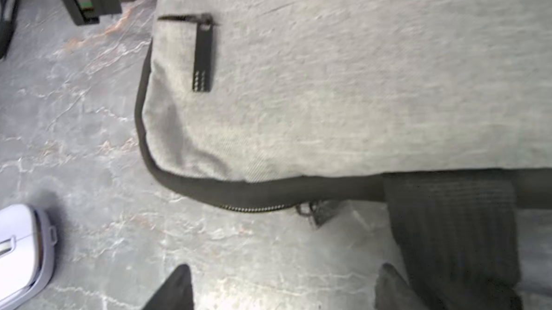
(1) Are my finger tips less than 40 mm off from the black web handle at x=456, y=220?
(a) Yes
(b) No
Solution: b
